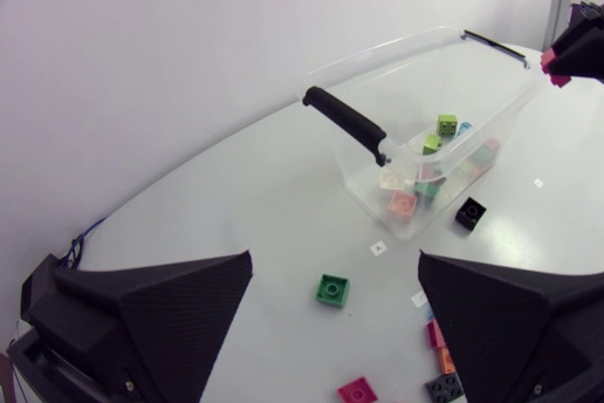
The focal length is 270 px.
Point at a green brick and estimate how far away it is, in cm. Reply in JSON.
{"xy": [333, 289], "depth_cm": 29.5}
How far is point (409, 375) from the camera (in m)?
0.23
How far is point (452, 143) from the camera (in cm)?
18.5
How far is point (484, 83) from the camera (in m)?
0.34
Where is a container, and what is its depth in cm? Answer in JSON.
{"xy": [416, 49], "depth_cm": 32.9}
